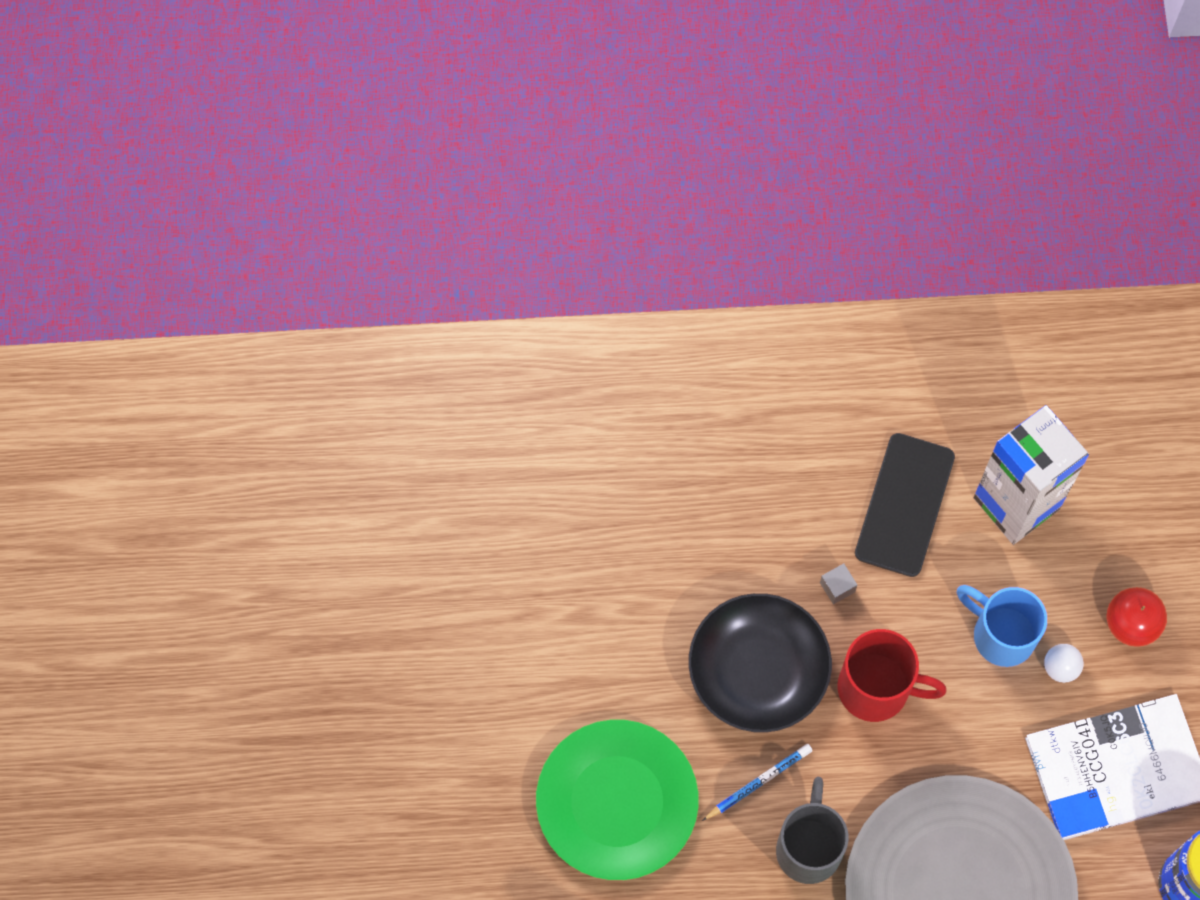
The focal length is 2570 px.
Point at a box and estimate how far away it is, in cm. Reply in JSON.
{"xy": [1030, 474], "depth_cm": 275.0}
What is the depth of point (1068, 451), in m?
2.759
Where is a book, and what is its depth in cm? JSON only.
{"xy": [1117, 767], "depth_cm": 283.1}
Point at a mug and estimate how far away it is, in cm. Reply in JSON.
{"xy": [882, 676], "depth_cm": 287.6}
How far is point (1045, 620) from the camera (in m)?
2.820
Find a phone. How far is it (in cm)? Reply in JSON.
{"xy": [904, 505], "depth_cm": 293.8}
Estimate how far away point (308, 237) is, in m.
3.842
